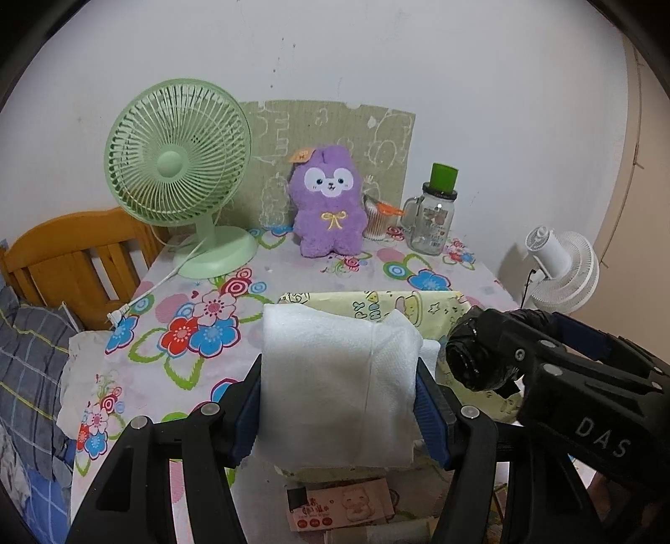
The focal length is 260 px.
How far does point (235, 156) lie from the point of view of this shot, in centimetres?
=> That's 28.9 centimetres.
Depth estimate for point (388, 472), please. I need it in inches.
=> About 7.8 inches.
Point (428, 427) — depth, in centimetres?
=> 8.1 centimetres.
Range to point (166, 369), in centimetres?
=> Approximately 25.8 centimetres.
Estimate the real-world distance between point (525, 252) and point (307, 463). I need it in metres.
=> ~0.977 metres
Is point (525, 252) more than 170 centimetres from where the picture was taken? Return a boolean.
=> false
